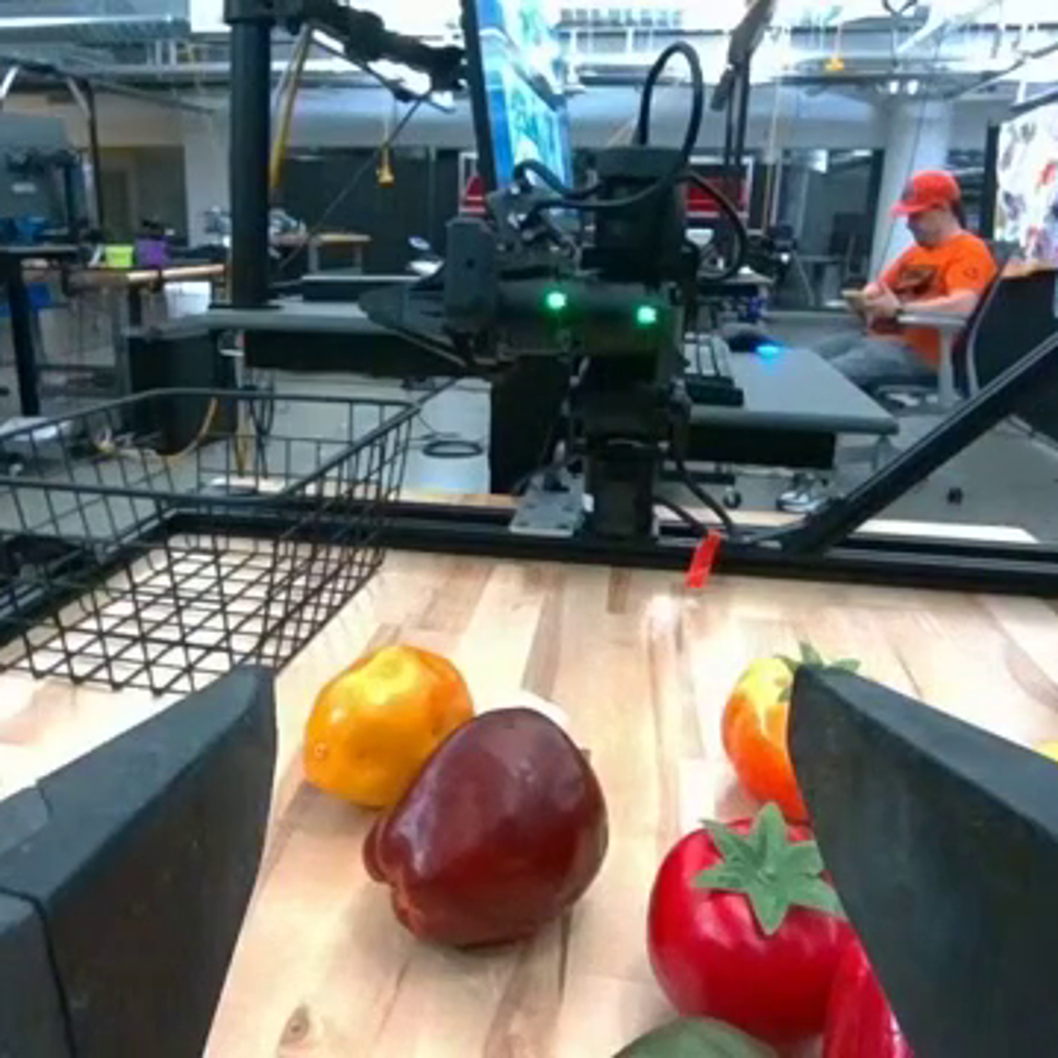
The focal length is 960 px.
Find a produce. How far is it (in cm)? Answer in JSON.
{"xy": [489, 836], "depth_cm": 32.1}
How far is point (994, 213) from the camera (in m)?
4.183
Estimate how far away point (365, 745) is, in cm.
39.7
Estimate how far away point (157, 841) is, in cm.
7.4
